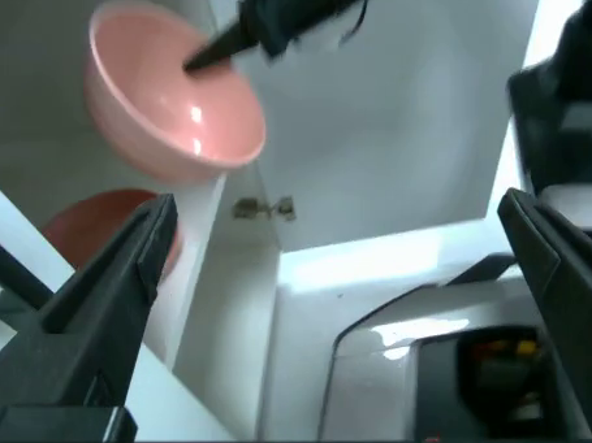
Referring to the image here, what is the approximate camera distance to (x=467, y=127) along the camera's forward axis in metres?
0.63

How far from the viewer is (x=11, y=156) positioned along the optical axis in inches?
24.53

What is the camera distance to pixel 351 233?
2.476 ft

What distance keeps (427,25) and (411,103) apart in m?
0.10

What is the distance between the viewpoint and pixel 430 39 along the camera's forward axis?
0.53 m

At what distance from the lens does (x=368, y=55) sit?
53.8cm

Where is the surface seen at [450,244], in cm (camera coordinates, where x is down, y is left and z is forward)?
(5.1, -33.3, 90.3)

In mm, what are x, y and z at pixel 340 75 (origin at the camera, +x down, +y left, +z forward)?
(-188, -58, 554)

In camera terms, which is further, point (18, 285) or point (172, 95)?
point (172, 95)

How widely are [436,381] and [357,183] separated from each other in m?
0.35

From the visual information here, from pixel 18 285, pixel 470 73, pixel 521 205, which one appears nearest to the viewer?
pixel 521 205

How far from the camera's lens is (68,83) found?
56.2 cm

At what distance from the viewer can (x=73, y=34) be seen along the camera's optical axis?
1.695 feet

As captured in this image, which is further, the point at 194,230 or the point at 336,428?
the point at 336,428

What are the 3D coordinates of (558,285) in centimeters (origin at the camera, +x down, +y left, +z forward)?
(1.6, -6.5, 10.3)

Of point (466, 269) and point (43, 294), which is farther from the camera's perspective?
point (466, 269)

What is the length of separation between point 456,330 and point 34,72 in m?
0.75

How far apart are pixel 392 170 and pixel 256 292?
30.5 centimetres

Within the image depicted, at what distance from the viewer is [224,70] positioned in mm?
411

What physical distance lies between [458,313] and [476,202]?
20.4 cm

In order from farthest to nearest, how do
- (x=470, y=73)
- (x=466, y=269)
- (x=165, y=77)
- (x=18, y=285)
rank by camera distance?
(x=466, y=269) → (x=470, y=73) → (x=165, y=77) → (x=18, y=285)

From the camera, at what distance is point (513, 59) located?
0.57 meters

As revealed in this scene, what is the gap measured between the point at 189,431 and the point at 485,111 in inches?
22.17
